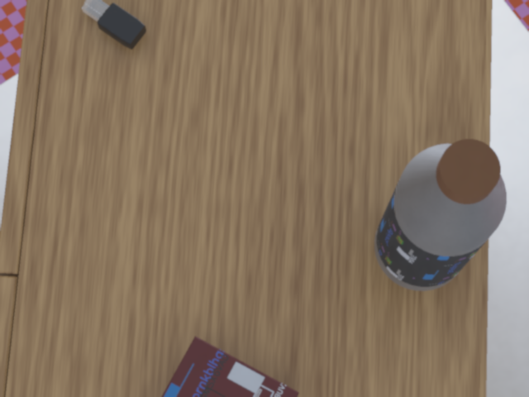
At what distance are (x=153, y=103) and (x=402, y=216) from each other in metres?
0.22

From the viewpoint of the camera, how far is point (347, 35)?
813 millimetres

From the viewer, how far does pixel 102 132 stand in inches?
31.28

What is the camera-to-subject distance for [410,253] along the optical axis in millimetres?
689

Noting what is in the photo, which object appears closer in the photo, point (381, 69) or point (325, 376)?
point (325, 376)

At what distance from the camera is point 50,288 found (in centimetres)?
76.9

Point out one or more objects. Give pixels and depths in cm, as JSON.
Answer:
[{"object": "bottle", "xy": [440, 214], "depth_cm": 62.9}]

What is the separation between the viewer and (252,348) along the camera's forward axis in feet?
2.50

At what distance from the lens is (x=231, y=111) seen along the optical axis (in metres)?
0.80

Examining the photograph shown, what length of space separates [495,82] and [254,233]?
0.68 meters

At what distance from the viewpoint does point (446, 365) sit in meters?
0.76

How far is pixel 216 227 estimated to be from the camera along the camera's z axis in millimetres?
780

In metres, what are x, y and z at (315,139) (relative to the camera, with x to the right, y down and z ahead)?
(0.033, -0.038, 0.795)

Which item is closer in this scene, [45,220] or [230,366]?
[230,366]

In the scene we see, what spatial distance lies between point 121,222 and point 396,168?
179 millimetres

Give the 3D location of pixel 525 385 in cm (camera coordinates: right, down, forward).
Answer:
(27.5, 19.7, 129.9)

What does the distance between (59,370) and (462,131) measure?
298 millimetres
